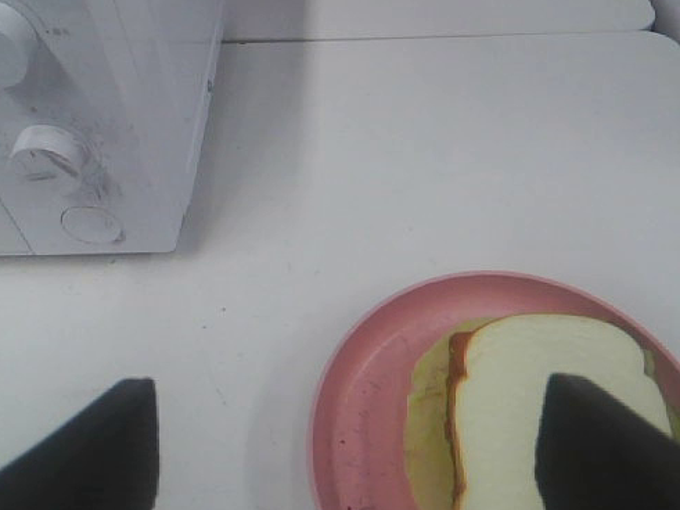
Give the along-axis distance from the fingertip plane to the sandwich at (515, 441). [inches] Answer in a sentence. Depth-wise, along the approach, the sandwich at (515, 441) lies in front of the fingers by 6.7 in.
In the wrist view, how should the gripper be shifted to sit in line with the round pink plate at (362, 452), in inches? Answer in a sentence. You point straight at the round pink plate at (362, 452) after moving 0.5 in right and 6.5 in down.
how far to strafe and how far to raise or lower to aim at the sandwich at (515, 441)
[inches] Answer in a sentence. To center the sandwich at (515, 441) on the tool axis, the gripper moves 3.3 in right and 5.2 in down.
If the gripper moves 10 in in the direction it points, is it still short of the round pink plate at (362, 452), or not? no
